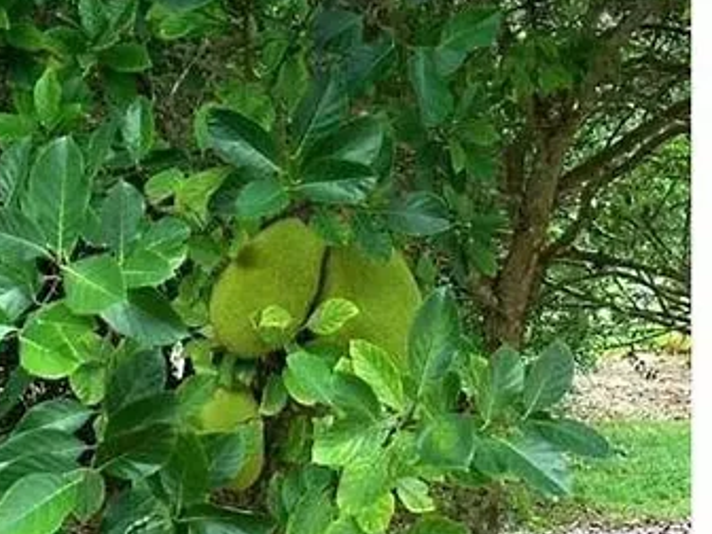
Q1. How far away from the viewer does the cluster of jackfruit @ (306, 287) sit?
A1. Around 4.58 m

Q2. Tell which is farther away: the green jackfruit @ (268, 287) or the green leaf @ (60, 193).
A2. The green jackfruit

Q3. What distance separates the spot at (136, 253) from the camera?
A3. Around 3.94 m

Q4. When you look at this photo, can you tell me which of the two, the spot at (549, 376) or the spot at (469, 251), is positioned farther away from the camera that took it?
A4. The spot at (469, 251)

